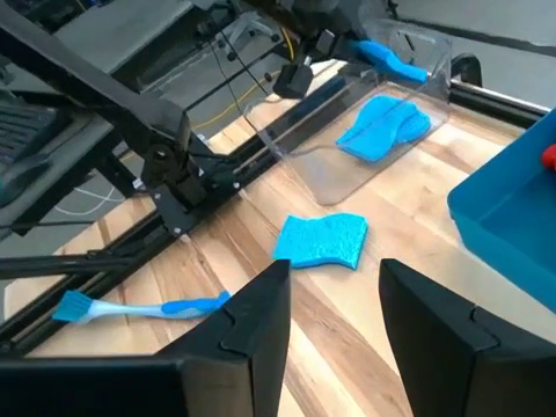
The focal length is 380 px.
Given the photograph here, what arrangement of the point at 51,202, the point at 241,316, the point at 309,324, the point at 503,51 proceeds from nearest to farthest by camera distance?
the point at 241,316
the point at 309,324
the point at 51,202
the point at 503,51

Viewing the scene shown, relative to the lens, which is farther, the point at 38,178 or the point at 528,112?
the point at 38,178

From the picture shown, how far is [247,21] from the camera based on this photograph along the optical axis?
3154 mm

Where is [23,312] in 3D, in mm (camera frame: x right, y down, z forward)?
(-376, 154, 580)

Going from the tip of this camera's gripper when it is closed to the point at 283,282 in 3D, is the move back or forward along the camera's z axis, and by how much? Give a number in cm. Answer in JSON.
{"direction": "back", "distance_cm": 2.0}

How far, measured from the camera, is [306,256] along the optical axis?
1.435 ft

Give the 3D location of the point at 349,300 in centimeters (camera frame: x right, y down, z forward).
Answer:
(7.6, 9.8, 39.6)

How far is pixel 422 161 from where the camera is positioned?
1.561 feet

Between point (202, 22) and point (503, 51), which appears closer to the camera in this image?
point (202, 22)

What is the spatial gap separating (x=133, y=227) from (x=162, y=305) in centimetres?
17.6

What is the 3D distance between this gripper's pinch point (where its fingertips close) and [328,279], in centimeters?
32.3

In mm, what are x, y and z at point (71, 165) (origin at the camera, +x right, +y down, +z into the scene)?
(-407, -86, 770)

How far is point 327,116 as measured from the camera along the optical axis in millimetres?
609

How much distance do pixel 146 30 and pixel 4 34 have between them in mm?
510

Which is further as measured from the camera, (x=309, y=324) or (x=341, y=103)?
(x=341, y=103)

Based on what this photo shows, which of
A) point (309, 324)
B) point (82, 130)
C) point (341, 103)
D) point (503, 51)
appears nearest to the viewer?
point (309, 324)

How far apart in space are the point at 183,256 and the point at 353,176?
266 mm

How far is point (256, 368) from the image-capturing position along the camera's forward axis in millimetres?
63

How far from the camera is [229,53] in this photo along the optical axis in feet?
10.212

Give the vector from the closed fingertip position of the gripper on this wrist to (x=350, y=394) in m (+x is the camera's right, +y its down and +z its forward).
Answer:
(0.047, 0.151, 0.228)

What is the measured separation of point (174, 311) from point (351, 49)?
1.235 feet

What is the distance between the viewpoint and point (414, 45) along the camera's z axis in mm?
508

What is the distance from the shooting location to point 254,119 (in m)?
0.660

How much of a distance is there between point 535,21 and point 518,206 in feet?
7.067

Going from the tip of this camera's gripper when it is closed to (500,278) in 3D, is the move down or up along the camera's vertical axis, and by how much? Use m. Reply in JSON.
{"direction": "down", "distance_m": 0.049}

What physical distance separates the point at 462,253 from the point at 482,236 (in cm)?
5.5

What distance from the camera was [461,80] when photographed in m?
0.525
